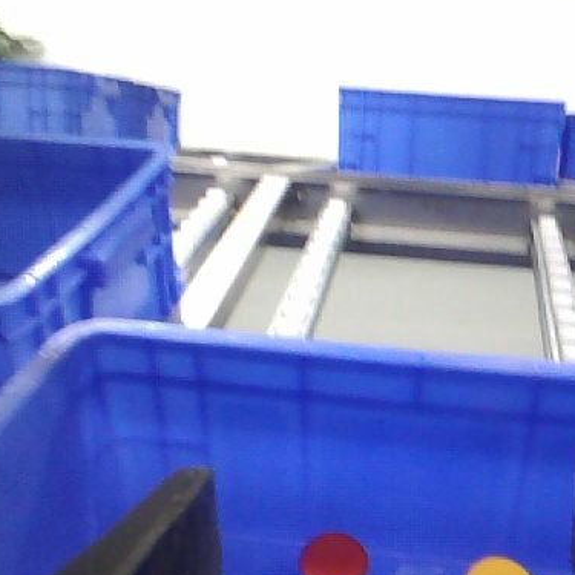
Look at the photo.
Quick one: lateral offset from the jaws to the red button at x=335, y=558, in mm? left: 30 mm
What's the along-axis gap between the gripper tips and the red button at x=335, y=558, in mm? 254 mm
